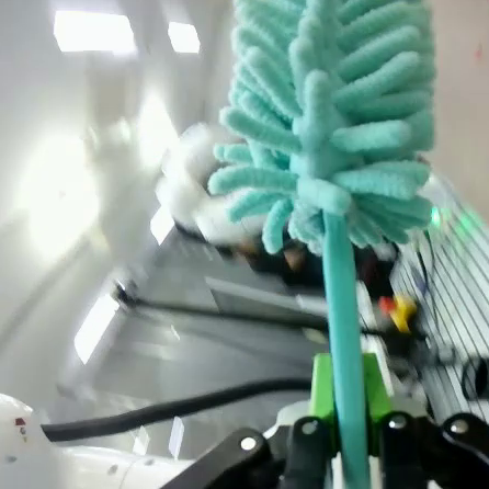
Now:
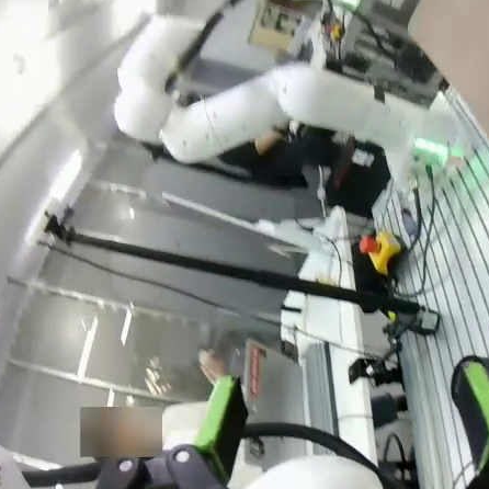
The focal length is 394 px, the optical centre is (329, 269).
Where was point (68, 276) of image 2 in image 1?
[120, 389]
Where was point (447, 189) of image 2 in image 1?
[446, 245]
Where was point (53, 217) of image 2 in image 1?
[121, 287]
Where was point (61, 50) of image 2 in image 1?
[97, 179]
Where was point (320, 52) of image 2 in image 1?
hidden
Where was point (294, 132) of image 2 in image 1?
hidden
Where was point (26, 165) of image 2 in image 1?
[74, 284]
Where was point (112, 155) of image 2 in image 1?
[153, 277]
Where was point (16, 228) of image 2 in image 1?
[68, 343]
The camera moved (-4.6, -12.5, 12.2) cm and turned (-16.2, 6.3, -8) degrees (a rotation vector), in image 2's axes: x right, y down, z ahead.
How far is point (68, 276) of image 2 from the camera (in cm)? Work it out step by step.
In image 1: (120, 389)
Lens distortion: too large to triangulate
Estimated depth ≈ 249.6 cm
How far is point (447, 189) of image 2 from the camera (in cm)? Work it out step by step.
In image 1: (446, 245)
Lens distortion: too large to triangulate
Estimated depth ≈ 81.1 cm
